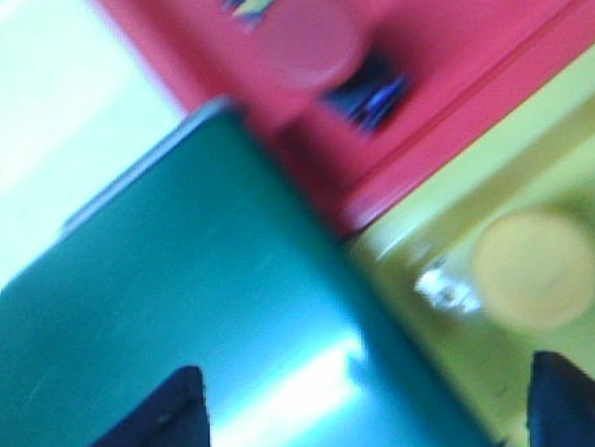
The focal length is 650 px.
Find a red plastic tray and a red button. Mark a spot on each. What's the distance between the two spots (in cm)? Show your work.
Red plastic tray: at (478, 12), depth: about 28.2 cm
Red button: at (314, 40), depth: about 21.7 cm
Offset in the image plane: about 7.3 cm
Depth offset = 28.2 - 21.7 = 6.5 cm
Straight-line distance = sqrt(offset in the image plane^2 + depth offset^2) = sqrt(7.3^2 + 6.5^2) = 9.8 cm
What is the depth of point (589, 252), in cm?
19.7
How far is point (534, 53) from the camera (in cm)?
24.8
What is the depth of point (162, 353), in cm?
22.7
